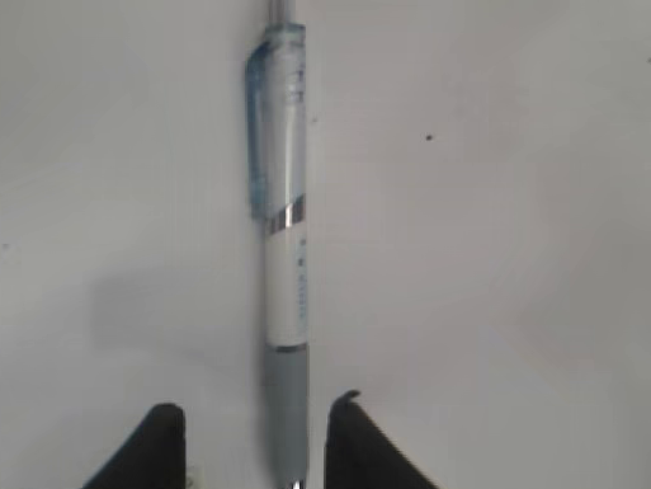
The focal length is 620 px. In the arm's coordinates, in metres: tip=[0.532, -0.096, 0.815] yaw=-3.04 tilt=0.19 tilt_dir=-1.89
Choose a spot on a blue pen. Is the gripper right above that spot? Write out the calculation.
Blue pen: pixel (286, 292)
Where the gripper would land: (238, 357)
Error right in the picture ≈ 0.012 m
Error up in the picture ≈ 0.020 m
Picture right, in the arm's axes = (cos(yaw), sin(yaw)) = (cos(-3.04), sin(-3.04)) = (-0.995, -0.101)
Picture up, in the arm's axes = (-sin(yaw), cos(yaw)) = (0.101, -0.995)
Move = error right · picture right + error up · picture up = 0.012 · (-0.995, -0.101) + 0.020 · (0.101, -0.995) = (-0.010, -0.021) m
Target = tip + move = (0.532, -0.096) + (-0.010, -0.021) = (0.522, -0.117) m
Length of the move = √((-0.010)² + (-0.021)²) = 0.023 m
Lined up (within 0.02 m)? 0.023 ≥ 0.02, so no
